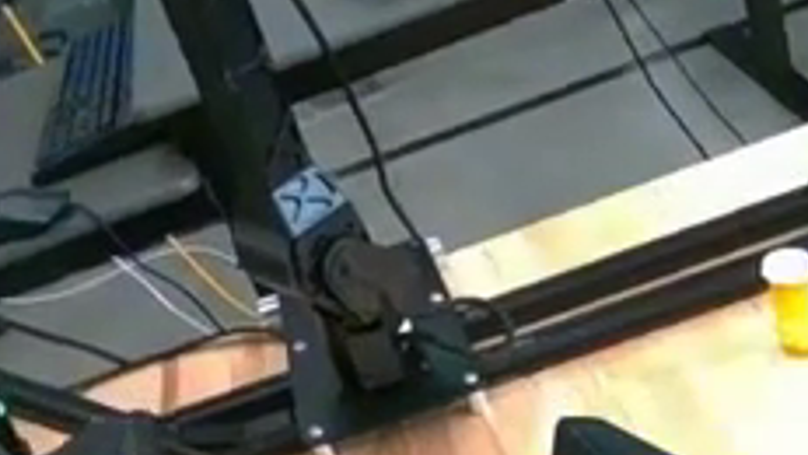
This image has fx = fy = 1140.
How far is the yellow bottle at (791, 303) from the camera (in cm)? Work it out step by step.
Physical span ≈ 6.5 cm
Endpoints: (784, 248), (799, 356)
Span in the image = √((799 − 784)² + (356 − 248)²) = 109 px
Distance = focal length × physical span ÷ span in the image = 1140 × 6.5 ÷ 109 = 68.0 cm
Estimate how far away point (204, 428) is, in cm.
79.2
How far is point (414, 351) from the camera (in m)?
0.763
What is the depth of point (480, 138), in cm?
299.6
